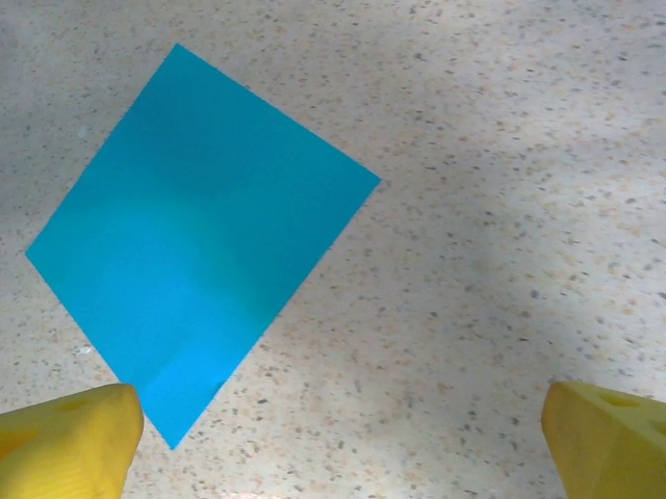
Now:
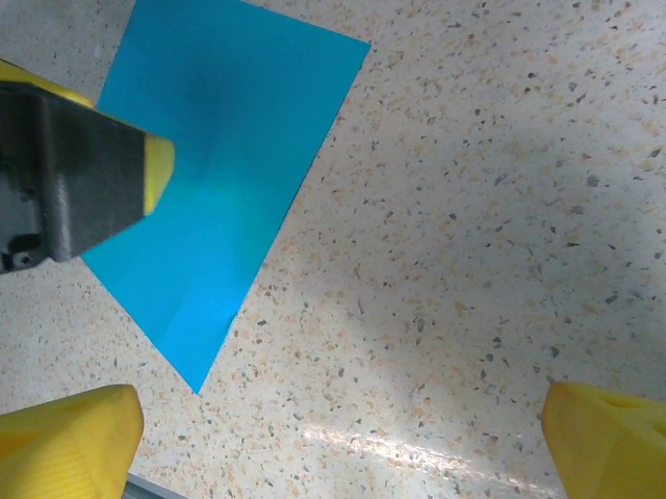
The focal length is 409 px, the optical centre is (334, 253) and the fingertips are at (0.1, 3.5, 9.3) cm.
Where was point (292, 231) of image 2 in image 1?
[293, 319]
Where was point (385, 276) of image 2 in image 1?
[379, 360]
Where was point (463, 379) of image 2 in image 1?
[447, 446]
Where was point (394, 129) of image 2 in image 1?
[385, 241]
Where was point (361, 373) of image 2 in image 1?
[359, 445]
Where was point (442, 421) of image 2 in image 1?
[431, 483]
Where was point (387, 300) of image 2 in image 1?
[381, 381]
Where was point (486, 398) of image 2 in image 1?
[466, 461]
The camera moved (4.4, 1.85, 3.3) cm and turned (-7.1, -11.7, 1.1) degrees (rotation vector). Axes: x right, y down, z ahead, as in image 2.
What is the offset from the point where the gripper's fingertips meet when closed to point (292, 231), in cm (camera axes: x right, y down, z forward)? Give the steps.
In image 1: (293, 319)
Lens distortion: small
With the camera's turn undone = (293, 319) rotated by (7.1, 11.7, -1.1) degrees = (378, 268)
Disparity in x = 378 - 292 = 86 px
Pixels from centre = 378 - 334 = 44 px
Depth = (focal length · move right - pixels from centre · move ahead) / disparity = (409 · 4.4 - 44 · 3.3) / 86 = (1799.6 - 145.2) / 86 = 1654.4 / 86 = 19.2 cm
Right of the camera = (x - centre x) · depth / focal length = (292 - 334) · 19.2 / 409 = -2.0 cm
Down from the camera = (y - centre y) · depth / focal length = (231 - 253) · 19.2 / 409 = -1.0 cm
Offset = (right, down, depth) - fingertips = (-2.0, -1.0, 19.2) - (0.1, 3.5, 9.3) = (-2.1, -4.5, 9.9) cm
If I closed now, would that point be between the fingertips? no
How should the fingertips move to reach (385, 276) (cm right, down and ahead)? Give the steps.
In image 1: (379, 360)
Lens distortion: small
With the camera's turn undone = (379, 360) rotated by (7.1, 11.7, -1.1) degrees = (466, 309)
Disparity in x = 466 - 385 = 81 px
Pixels from centre = 466 - 334 = 132 px
Depth = (focal length · move right - pixels from centre · move ahead) / disparity = (409 · 4.4 - 132 · 3.3) / 81 = (1799.6 - 435.6) / 81 = 1364 / 81 = 16.8 cm
Right of the camera = (x - centre x) · depth / focal length = (385 - 334) · 16.8 / 409 = 2.1 cm
Down from the camera = (y - centre y) · depth / focal length = (276 - 253) · 16.8 / 409 = 0.9 cm
Offset = (right, down, depth) - fingertips = (2.1, 0.9, 16.8) - (0.1, 3.5, 9.3) = (2.0, -2.6, 7.5) cm
If I closed now, would that point be between the fingertips? no
